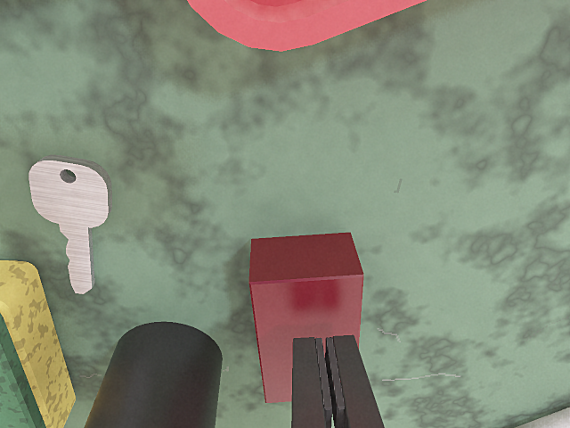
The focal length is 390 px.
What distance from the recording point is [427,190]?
113 millimetres

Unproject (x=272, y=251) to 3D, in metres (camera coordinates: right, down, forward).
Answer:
(-0.004, 0.011, 0.113)

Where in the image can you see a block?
(301, 299)

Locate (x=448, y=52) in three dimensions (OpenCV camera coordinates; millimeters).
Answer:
(39, -38, 93)

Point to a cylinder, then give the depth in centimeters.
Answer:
(159, 380), 11.8 centimeters

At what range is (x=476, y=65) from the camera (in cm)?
9.5

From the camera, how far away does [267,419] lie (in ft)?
0.562

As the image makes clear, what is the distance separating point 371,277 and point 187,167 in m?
0.069

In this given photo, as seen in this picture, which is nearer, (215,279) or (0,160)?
(0,160)

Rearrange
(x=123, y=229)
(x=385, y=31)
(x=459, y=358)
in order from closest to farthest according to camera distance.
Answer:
1. (x=385, y=31)
2. (x=123, y=229)
3. (x=459, y=358)

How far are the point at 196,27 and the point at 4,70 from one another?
0.152ft

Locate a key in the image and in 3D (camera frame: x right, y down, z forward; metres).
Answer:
(73, 208), at (-0.058, -0.002, 0.108)

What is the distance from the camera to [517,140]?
10.6 cm

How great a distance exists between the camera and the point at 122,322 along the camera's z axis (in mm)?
136

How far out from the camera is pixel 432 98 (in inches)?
3.90

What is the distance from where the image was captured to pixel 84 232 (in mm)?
112

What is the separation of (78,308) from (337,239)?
9.0 centimetres

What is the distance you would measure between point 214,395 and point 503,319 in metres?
0.106

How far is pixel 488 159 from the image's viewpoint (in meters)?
0.109

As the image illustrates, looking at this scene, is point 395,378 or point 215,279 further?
point 395,378
